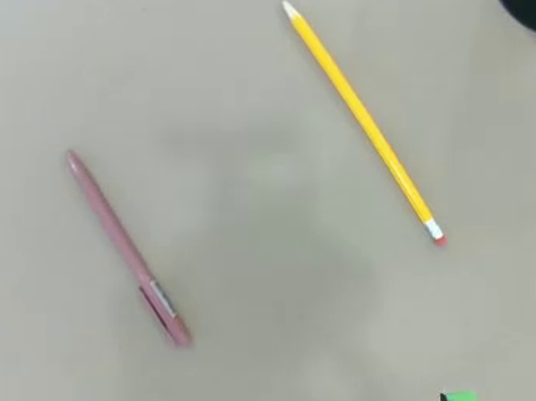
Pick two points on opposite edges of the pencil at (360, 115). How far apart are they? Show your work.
Real span ≈ 18.5 cm
Edges: (284, 0), (444, 242)
Span in the image = sqrt((444 - 284)^2 + (242 - 0)^2) = 290 px
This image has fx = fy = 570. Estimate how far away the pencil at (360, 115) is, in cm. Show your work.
Depth = focal length * real span / span in the image = 570 * 18.5 / 290 = 36.4 cm
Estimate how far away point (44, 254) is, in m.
0.352
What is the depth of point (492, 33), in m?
0.344
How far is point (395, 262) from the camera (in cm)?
35.9
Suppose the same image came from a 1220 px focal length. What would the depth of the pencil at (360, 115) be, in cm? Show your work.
Depth = focal length * real span / span in the image = 1220 * 18.5 / 290 = 77.8 cm
